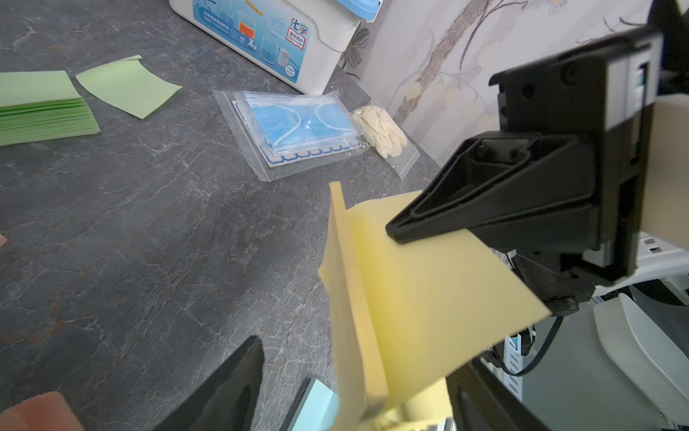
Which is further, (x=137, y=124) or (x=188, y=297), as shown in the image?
(x=137, y=124)

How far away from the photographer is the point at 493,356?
1.162 ft

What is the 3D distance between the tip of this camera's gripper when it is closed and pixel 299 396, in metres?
0.180

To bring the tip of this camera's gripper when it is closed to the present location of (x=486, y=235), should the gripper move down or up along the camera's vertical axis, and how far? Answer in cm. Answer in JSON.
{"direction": "up", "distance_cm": 4.2}

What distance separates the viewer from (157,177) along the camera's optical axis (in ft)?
0.854

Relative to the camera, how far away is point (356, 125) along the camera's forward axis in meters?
0.461

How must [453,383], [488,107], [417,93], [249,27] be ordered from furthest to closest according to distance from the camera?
[417,93] → [488,107] → [249,27] → [453,383]

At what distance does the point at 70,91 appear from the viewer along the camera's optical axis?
25.1 cm

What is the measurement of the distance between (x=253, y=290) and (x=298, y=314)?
0.175ft

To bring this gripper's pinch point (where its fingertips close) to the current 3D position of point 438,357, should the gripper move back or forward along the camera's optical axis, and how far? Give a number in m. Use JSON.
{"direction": "back", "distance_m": 0.021}

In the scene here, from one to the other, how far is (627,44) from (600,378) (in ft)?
2.174

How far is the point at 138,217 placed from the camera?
234 mm

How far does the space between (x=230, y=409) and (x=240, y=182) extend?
0.270 metres

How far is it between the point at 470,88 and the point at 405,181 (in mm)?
276

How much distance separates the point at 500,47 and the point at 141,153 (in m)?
0.644

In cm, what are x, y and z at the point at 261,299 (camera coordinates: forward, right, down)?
(25.2, -9.3, 8.4)

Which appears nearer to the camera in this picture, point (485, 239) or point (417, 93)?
point (485, 239)

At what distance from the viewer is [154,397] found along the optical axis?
0.599 feet

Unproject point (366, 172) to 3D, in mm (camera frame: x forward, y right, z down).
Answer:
(440, 31, -69)

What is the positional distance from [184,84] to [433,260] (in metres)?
0.406

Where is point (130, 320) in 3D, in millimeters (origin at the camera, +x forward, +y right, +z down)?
(197, -180, 82)

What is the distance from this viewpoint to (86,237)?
0.208 m

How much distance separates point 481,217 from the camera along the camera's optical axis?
0.325ft

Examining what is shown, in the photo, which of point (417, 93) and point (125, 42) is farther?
point (417, 93)

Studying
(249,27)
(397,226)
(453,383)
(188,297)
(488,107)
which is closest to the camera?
(453,383)

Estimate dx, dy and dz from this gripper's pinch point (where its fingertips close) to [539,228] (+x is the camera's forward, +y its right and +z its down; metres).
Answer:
(0.006, 0.080, -0.045)

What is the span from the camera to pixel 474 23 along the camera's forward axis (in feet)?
1.640
